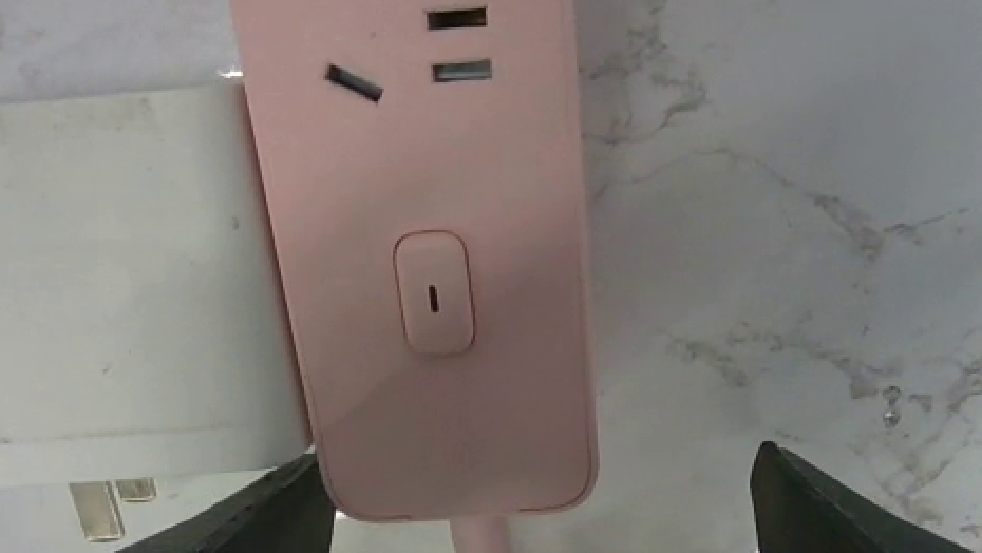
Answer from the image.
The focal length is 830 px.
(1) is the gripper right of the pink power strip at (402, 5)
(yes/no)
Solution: yes
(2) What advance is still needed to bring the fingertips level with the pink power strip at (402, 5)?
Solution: 2.0 centimetres in the pointing direction.
